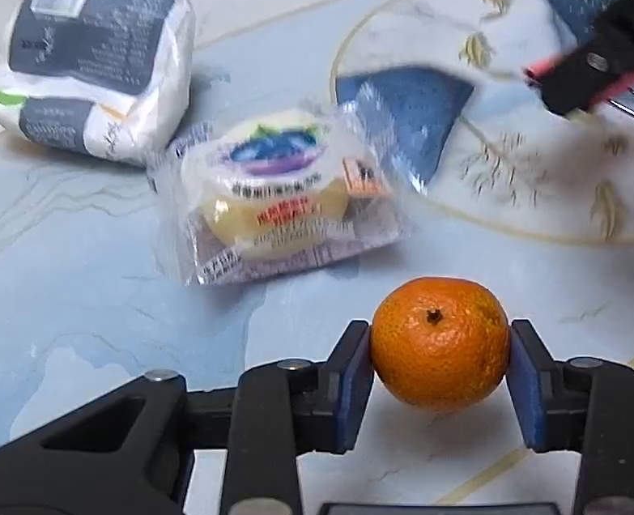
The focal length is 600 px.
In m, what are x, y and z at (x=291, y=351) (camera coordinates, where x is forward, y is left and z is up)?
(0.214, 0.010, -0.033)

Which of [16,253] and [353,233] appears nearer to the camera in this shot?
[353,233]

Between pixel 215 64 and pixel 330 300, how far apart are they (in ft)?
0.598

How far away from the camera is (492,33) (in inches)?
12.89

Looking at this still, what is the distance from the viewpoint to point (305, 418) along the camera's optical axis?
0.106m

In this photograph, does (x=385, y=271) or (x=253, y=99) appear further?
(x=253, y=99)

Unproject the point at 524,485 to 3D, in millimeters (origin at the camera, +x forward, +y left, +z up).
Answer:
(169, -60, -72)

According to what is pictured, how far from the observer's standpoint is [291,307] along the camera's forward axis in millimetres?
225

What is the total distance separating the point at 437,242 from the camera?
235 millimetres

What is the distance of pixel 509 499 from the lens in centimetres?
16.7

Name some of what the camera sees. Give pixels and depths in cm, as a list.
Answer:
- orange (442, 352): 13.5 cm

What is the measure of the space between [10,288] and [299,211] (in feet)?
0.468

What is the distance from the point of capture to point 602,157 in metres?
0.252

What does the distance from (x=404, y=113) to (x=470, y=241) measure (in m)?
0.086

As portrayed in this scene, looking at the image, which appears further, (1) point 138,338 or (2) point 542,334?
(1) point 138,338

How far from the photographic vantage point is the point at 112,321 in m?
0.231

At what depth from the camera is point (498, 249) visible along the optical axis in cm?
22.8

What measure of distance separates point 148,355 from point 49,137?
0.443ft
